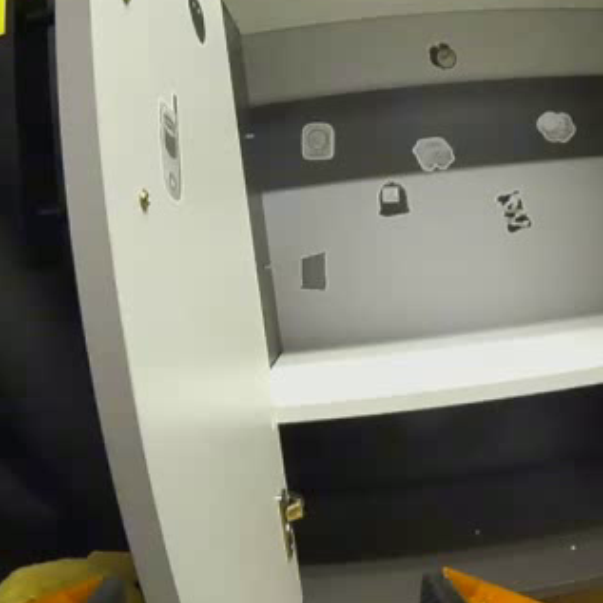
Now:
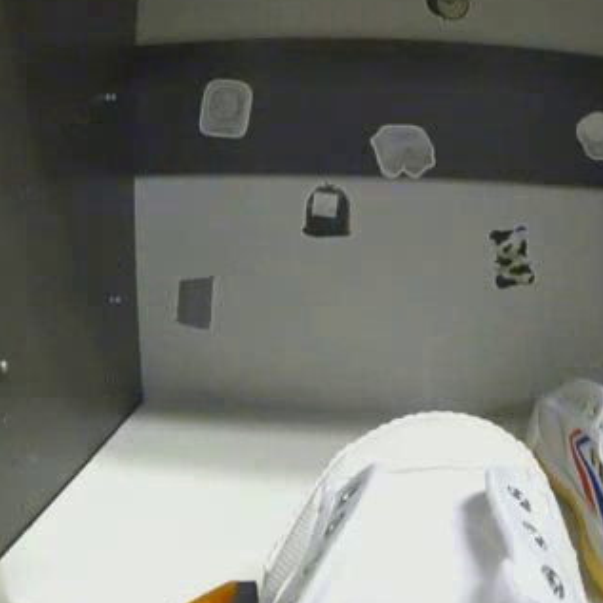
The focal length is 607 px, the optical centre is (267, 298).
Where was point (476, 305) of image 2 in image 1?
[499, 245]
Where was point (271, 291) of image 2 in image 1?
[364, 257]
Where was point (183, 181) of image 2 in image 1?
[295, 192]
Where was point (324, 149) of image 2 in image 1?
[383, 160]
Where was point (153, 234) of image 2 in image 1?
[279, 230]
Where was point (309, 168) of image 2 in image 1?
[376, 173]
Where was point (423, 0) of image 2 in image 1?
[428, 58]
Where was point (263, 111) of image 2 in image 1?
[341, 140]
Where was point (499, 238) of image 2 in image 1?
[503, 200]
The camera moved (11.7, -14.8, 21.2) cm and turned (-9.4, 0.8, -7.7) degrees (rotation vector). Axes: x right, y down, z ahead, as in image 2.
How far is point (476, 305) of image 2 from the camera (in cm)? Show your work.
In image 1: (499, 245)
Lens distortion: too large to triangulate
Depth ≈ 44.9 cm
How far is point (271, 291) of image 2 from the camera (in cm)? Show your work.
In image 1: (364, 257)
Lens distortion: too large to triangulate
Depth ≈ 46.9 cm
